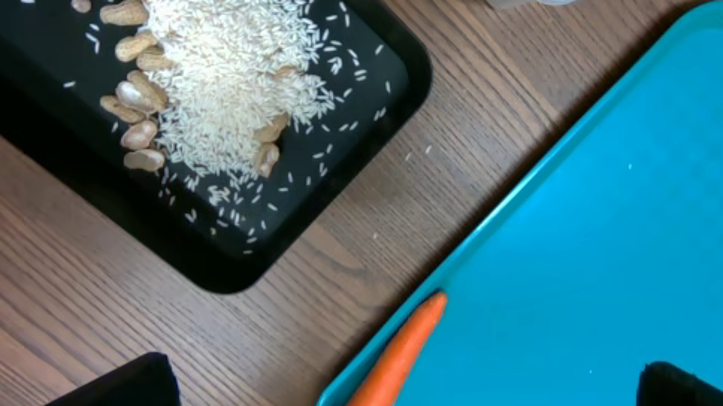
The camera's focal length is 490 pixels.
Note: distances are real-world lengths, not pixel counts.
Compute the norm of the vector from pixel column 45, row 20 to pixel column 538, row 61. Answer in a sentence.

Measured in 3D, the distance from pixel column 45, row 20 to pixel column 538, row 61 is 0.291 meters.

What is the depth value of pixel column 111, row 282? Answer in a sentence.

Judging by eye, pixel column 111, row 282 is 0.332 meters from the camera.

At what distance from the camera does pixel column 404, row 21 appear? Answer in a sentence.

From where the picture was taken, pixel column 404, row 21 is about 0.292 meters away.

